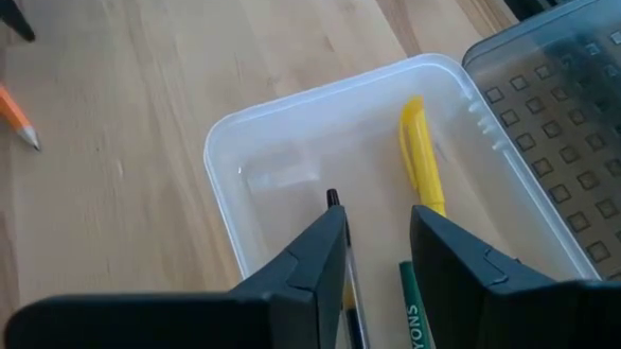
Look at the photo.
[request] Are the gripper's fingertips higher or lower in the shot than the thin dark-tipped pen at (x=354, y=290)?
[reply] The gripper's fingertips are higher in the shot.
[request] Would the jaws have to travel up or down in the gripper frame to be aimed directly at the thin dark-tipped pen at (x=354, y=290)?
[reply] You'd move down.
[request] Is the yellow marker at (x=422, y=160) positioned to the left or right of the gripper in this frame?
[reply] I'm going with right.
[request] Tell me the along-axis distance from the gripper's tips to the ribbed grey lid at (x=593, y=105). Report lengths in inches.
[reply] Roughly 4.0 in ahead of the tips.
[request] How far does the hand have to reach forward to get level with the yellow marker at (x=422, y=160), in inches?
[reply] It's 2.9 in.
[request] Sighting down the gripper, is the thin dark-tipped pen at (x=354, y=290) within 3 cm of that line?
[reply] no
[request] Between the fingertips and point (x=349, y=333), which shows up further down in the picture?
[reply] In the picture, point (x=349, y=333) appears further down.
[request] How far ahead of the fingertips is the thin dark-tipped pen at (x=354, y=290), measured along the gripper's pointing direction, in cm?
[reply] Estimated 3.0 cm.
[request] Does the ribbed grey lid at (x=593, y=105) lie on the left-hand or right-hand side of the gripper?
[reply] It's right for the ribbed grey lid at (x=593, y=105).
